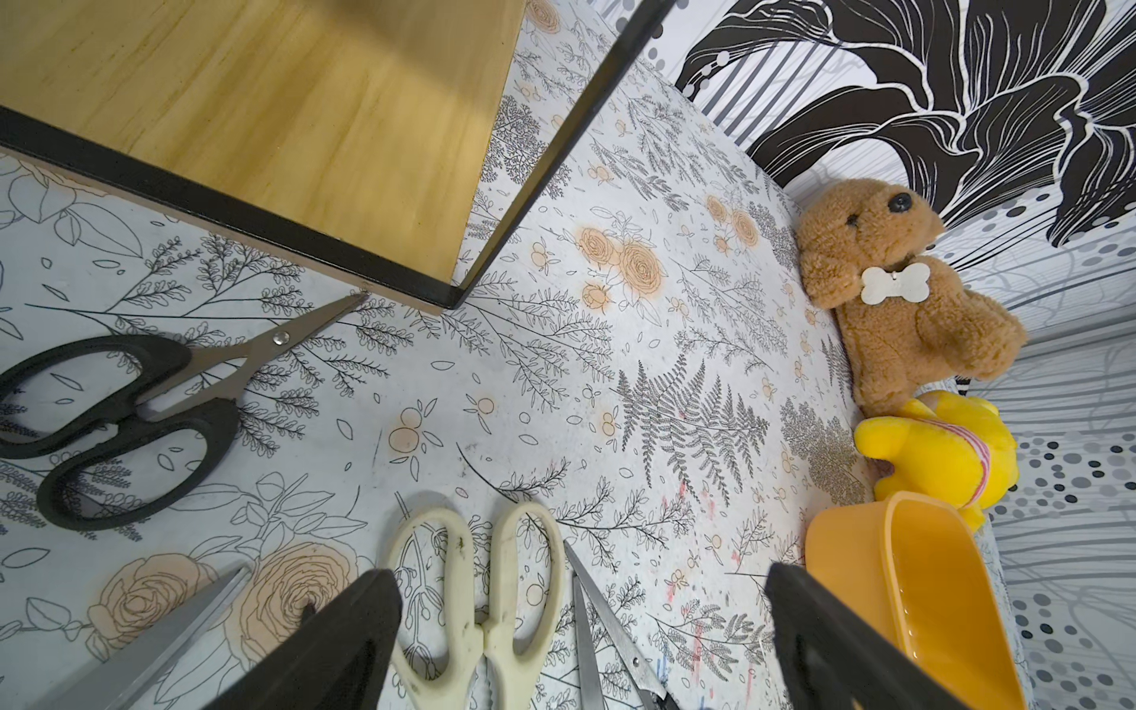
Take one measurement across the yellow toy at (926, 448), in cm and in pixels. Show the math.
Actual size ≈ 16.9 cm
Edges: (856, 427), (1018, 476)
Apparent size = √((1018 − 856)² + (476 − 427)²) = 169 px
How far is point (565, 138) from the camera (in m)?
0.112
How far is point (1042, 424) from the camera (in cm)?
58.2
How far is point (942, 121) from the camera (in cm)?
41.7
